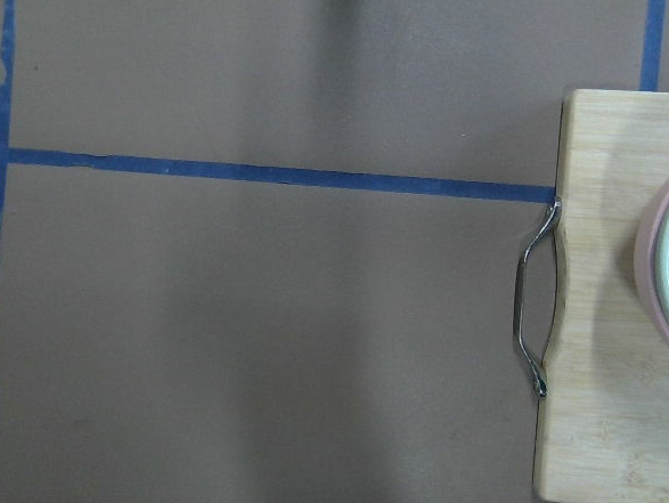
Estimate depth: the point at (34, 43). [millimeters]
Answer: The distance between the lens and the point at (34, 43) is 343 millimeters.
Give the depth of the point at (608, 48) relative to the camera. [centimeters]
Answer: In this image, the depth of the point at (608, 48) is roughly 31.2 centimeters.
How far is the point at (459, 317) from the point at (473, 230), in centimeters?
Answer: The segment joining the point at (459, 317) and the point at (473, 230) has a length of 5.4 centimeters.
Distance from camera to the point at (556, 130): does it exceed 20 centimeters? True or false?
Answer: true
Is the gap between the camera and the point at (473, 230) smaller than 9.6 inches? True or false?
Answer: false
